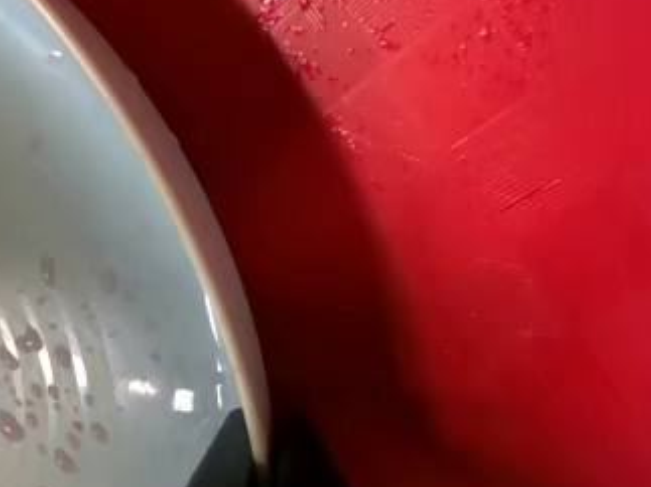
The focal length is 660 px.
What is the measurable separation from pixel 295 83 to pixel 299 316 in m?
0.03

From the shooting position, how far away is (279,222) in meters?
0.09

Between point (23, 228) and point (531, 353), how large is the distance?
76 millimetres

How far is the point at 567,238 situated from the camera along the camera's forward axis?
75mm

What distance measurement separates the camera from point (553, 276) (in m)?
0.08

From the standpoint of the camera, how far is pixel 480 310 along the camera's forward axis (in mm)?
82

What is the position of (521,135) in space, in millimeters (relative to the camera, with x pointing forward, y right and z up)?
(74, 21, 12)

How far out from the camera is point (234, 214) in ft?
0.30

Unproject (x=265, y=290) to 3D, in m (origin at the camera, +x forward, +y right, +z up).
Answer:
(0.095, -0.009, -0.007)

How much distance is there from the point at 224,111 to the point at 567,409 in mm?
57

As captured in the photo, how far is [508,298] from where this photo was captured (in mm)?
80

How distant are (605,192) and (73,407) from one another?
0.09 metres

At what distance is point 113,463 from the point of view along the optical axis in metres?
0.11

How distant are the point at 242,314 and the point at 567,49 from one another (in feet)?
0.17

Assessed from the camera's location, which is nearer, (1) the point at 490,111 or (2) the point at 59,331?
(1) the point at 490,111

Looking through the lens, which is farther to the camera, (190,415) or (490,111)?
(190,415)

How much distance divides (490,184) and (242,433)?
4.3 cm

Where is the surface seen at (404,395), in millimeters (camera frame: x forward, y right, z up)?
(90, 10, -20)

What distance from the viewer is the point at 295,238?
0.09 meters

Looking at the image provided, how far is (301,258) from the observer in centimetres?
9.0

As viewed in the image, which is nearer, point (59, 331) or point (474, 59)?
point (474, 59)
